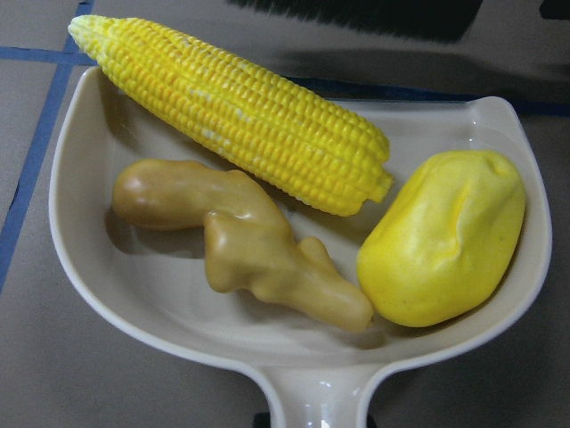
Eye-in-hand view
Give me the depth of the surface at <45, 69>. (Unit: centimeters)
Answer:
approximately 25.2 centimeters
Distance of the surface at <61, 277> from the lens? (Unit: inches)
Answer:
approximately 8.2 inches
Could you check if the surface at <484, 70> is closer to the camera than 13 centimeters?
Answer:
no
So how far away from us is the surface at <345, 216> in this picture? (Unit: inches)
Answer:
approximately 7.9 inches
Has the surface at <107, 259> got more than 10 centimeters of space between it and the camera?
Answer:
yes
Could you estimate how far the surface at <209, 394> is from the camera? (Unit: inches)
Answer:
approximately 7.7 inches
